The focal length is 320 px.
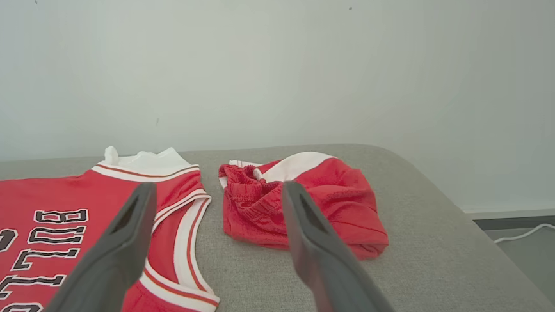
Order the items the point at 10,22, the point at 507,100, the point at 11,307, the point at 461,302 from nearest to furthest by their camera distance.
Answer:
1. the point at 11,307
2. the point at 461,302
3. the point at 10,22
4. the point at 507,100

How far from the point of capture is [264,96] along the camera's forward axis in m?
0.63

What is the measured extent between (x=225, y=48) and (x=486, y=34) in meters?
0.49

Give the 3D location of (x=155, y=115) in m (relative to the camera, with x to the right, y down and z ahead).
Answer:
(-0.249, -0.082, 0.612)

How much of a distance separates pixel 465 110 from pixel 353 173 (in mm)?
485

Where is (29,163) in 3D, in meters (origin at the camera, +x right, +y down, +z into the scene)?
(-0.396, 0.012, 0.446)

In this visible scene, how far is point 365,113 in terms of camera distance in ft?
2.23

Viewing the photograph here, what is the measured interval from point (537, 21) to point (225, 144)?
635 millimetres

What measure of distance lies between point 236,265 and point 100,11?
0.50 meters

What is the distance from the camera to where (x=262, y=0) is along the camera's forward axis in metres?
0.55

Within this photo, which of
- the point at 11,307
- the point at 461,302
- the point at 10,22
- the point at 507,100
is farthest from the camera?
the point at 507,100

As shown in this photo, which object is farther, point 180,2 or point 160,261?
point 180,2

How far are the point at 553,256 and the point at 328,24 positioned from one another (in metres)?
0.78

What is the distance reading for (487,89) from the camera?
2.285 ft

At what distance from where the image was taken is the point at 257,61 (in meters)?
0.59

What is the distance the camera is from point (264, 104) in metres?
0.64

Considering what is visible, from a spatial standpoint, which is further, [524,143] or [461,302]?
[524,143]

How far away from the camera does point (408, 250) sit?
0.34 meters

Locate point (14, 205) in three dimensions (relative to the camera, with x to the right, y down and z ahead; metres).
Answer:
(-0.315, 0.060, 0.331)

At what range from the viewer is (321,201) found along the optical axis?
11.62 inches

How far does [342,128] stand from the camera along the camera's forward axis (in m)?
0.69

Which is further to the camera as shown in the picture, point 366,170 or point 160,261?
point 366,170

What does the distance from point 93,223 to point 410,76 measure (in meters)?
0.61
